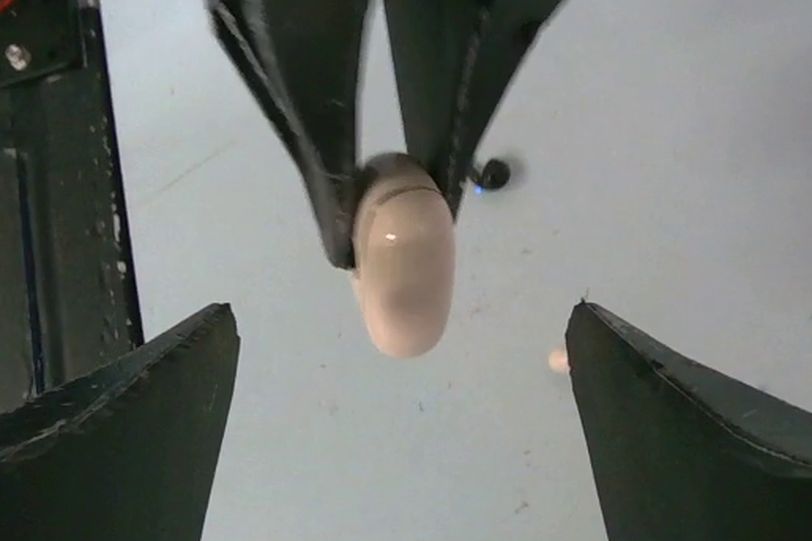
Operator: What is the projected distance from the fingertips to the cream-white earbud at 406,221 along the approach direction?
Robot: 2.6 centimeters
